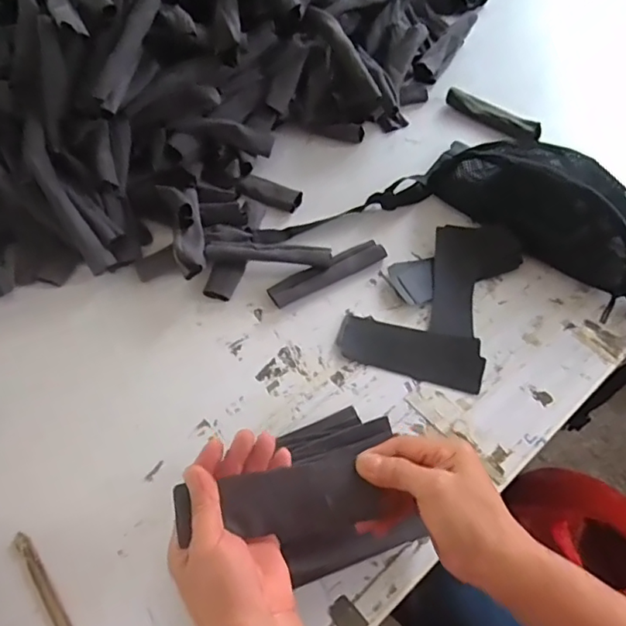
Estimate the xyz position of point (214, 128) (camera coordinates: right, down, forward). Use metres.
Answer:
(-0.138, -0.258, 0.766)

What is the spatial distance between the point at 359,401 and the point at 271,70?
0.486m

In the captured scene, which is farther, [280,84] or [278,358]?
[280,84]

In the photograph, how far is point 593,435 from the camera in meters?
1.352

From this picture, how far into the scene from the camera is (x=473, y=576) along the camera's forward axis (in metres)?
0.367

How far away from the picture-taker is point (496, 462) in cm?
54.0

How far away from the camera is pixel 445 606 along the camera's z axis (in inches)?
21.19

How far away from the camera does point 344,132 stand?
2.654 feet

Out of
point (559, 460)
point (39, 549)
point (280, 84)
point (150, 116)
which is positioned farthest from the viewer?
point (559, 460)

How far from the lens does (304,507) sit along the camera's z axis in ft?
1.316

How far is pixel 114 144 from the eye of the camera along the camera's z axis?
699 mm

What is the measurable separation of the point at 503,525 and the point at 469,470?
4.0cm

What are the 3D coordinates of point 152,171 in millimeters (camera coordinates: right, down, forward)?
(-217, -190, 737)

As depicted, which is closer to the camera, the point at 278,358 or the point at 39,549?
the point at 39,549

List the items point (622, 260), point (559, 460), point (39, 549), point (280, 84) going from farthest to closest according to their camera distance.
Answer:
1. point (559, 460)
2. point (280, 84)
3. point (622, 260)
4. point (39, 549)

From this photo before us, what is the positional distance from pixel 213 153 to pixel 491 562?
2.044ft

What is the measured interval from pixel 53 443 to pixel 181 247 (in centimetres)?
26.0

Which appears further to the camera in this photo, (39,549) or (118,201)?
(118,201)

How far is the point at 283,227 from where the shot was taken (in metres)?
0.721

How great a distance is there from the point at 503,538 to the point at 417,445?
87mm

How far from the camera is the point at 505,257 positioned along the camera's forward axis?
66.4cm

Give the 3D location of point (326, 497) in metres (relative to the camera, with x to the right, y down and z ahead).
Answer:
(0.010, 0.136, 0.403)

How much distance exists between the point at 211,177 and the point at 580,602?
65.6cm
